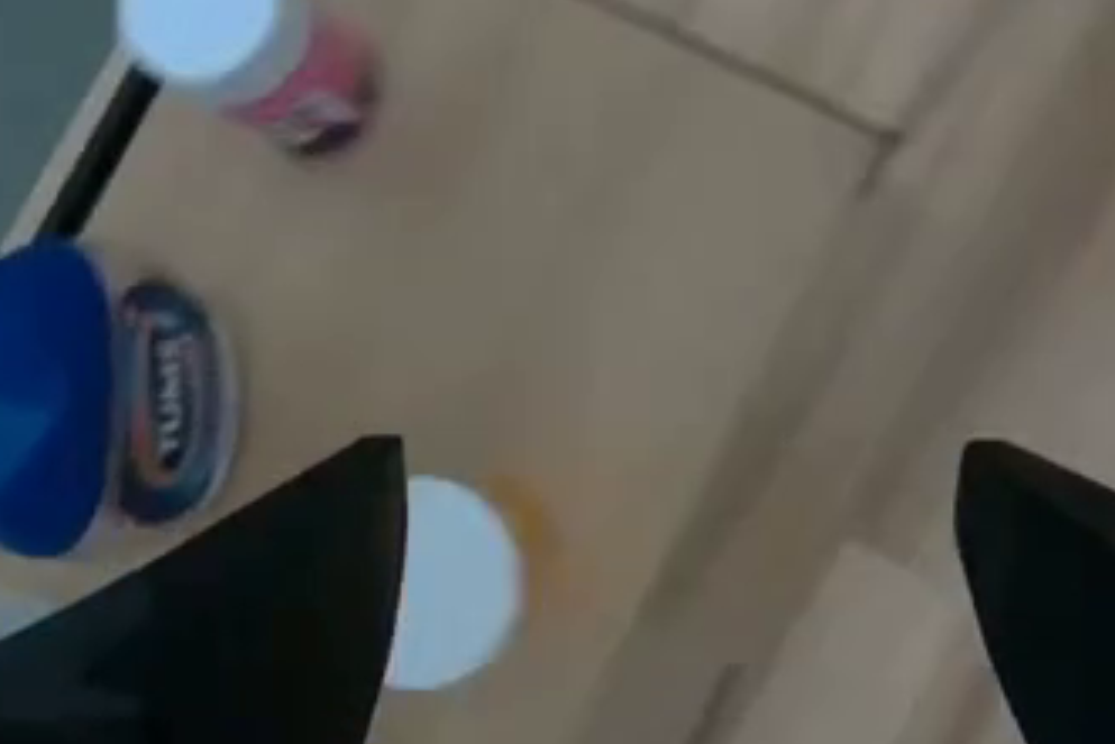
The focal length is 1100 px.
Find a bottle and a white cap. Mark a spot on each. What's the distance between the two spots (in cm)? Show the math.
Bottle: pixel (227, 31), depth ≈ 23.9 cm
White cap: pixel (456, 567), depth ≈ 23.4 cm
Gap in the image plane ≈ 12.7 cm
Depth gap = 23.9 - 23.4 = 0.5 cm
Total distance = √(gap in the image plane² + depth gap²) = √(12.7² + 0.5²) = 12.7 cm
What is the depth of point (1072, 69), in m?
0.339
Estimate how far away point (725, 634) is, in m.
0.335
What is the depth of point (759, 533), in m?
0.336
